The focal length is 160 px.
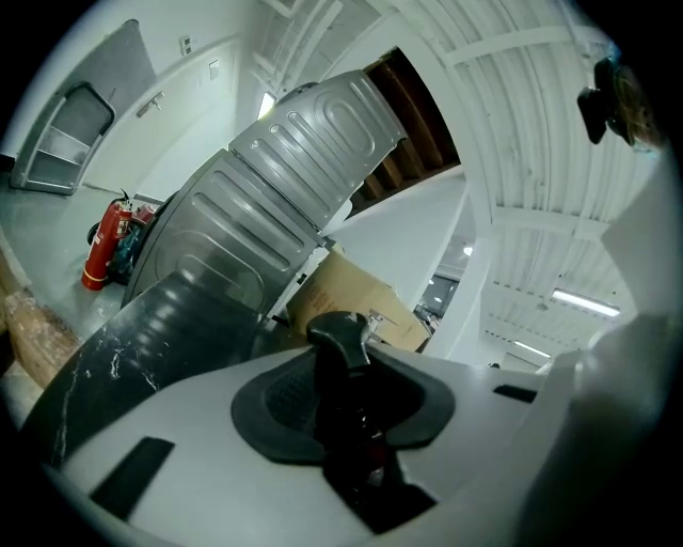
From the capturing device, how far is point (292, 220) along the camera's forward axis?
1.859 ft

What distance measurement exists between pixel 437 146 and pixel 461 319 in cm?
179.6

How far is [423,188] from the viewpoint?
163.6 cm

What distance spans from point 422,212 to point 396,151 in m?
0.708

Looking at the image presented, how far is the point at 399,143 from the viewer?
131.0cm

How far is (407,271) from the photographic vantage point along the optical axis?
1220 millimetres

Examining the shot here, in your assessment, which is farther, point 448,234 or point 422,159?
point 422,159

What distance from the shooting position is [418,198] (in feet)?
5.324

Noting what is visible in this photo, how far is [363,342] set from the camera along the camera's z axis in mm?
98

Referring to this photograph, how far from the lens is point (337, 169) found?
0.607m

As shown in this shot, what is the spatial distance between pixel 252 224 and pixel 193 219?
195 mm

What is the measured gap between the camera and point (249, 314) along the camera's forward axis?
1.004 feet

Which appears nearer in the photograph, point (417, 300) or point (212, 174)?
point (212, 174)

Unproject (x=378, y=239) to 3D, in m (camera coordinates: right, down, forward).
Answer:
(0.420, -0.307, 1.672)

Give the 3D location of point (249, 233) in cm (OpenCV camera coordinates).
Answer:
(-30.4, -11.9, 49.7)

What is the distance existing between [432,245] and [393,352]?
134.3cm

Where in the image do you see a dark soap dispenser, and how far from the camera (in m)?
(339, 334), 0.100 m

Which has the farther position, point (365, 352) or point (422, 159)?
point (422, 159)
